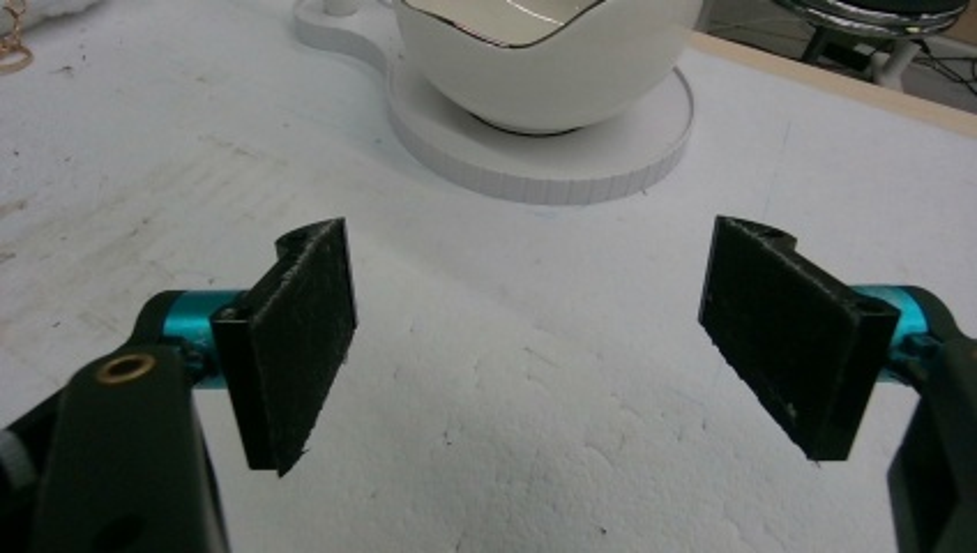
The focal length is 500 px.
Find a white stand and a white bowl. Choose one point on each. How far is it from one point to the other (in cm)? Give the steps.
White stand: pixel (588, 167), depth ≈ 23.2 cm
White bowl: pixel (544, 63), depth ≈ 18.4 cm
Difference in the image plane ≈ 3.8 cm
Depth difference = 23.2 − 18.4 = 4.8 cm
Distance = √(difference in the image plane² + depth difference²) = √(3.8² + 4.8²) = 6.1 cm
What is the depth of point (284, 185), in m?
0.230
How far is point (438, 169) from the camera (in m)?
0.239
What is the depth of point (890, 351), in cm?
7.9
